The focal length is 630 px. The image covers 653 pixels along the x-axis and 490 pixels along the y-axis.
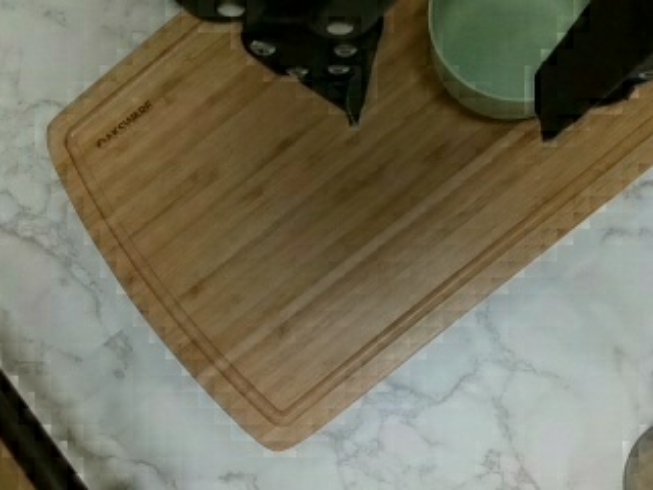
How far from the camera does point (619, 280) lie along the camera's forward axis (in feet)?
1.39

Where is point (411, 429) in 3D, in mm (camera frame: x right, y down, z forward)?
(57, 125, 427)

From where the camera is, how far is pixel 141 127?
462 millimetres

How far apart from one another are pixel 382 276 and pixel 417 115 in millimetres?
116

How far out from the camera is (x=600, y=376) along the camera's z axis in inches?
16.42

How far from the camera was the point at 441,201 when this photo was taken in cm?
43.0

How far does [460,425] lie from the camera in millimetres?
424

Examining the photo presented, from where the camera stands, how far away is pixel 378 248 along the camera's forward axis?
43.0cm

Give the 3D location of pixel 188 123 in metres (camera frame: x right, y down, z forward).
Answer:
(-0.100, -0.088, 0.457)

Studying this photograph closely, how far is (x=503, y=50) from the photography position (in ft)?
1.44

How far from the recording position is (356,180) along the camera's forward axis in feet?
1.44

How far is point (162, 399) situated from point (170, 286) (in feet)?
0.27

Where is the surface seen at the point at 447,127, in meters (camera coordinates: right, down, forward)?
(0.084, -0.081, 0.436)

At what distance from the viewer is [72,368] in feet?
1.50

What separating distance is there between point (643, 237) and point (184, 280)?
0.31m

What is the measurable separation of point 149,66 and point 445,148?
22.6 centimetres

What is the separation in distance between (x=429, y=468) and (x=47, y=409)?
27.3 centimetres

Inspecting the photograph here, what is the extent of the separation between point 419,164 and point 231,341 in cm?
17.8
